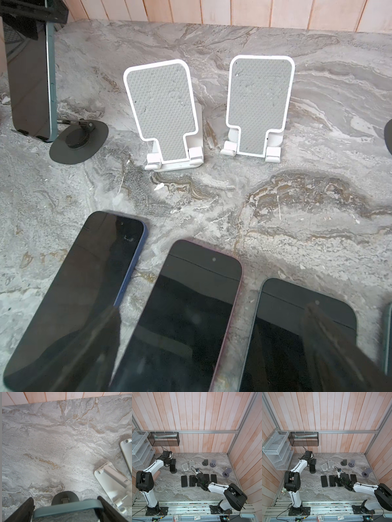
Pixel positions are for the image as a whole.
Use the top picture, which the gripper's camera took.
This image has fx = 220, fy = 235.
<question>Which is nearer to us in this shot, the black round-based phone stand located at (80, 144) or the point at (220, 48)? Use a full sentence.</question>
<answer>Between the black round-based phone stand located at (80, 144) and the point at (220, 48), the one closer to the camera is the black round-based phone stand located at (80, 144).</answer>
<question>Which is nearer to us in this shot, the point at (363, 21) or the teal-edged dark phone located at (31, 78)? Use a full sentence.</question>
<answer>Between the point at (363, 21) and the teal-edged dark phone located at (31, 78), the one closer to the camera is the teal-edged dark phone located at (31, 78).</answer>
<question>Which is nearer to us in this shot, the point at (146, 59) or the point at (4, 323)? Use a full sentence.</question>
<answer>Between the point at (146, 59) and the point at (4, 323), the one closer to the camera is the point at (4, 323).</answer>
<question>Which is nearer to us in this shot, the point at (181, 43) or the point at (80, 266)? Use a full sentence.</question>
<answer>Between the point at (181, 43) and the point at (80, 266), the one closer to the camera is the point at (80, 266).</answer>
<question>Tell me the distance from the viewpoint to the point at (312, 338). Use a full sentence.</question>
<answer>Seen from the camera, the point at (312, 338) lies at a depth of 85 mm.</answer>
